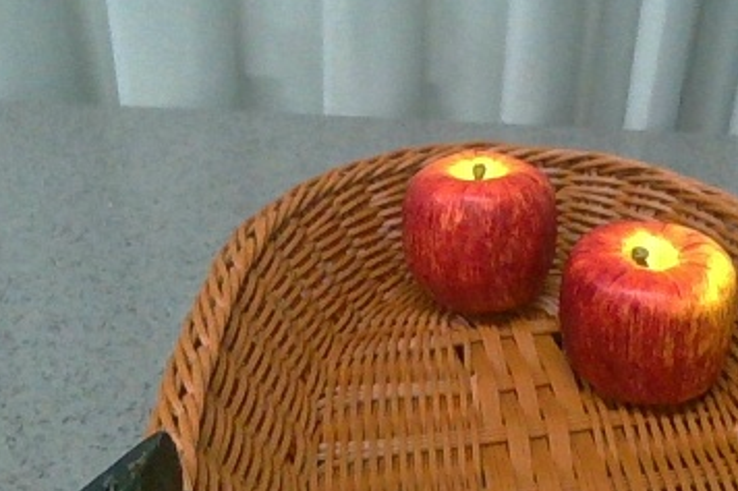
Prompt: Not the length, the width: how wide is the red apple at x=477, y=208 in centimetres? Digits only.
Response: 6.6

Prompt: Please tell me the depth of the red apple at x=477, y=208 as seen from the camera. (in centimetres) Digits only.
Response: 33.9

